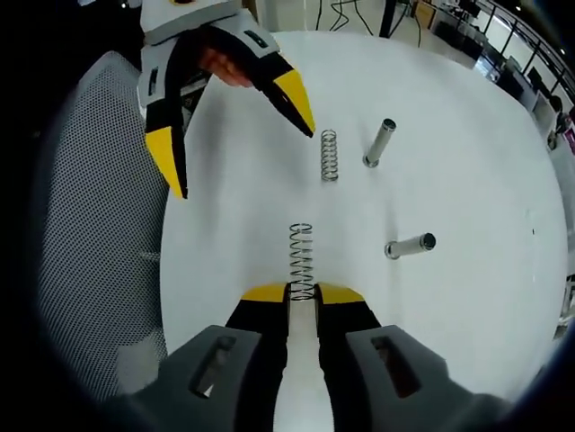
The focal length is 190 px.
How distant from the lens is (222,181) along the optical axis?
19.0cm

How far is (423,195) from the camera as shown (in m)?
0.179

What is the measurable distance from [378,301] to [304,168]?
148mm

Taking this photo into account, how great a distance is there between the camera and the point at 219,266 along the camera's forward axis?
15.8 cm

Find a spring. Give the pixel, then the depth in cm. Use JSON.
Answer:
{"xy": [303, 256], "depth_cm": 16.1}

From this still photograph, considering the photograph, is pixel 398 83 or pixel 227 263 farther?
pixel 398 83

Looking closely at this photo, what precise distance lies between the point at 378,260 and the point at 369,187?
2.88 inches

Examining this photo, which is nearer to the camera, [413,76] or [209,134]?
[209,134]

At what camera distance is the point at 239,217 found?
0.176 meters

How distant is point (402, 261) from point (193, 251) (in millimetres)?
201

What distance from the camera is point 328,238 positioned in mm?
166

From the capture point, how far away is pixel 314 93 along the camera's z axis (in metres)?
0.238

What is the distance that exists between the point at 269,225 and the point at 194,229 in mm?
78

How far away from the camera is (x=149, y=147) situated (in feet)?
0.311

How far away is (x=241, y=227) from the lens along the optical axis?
0.172 meters

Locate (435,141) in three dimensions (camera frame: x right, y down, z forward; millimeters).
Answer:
(204, -97, 208)

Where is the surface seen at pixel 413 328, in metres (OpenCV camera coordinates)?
(0.115, 0.114, 0.129)

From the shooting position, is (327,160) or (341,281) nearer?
(341,281)
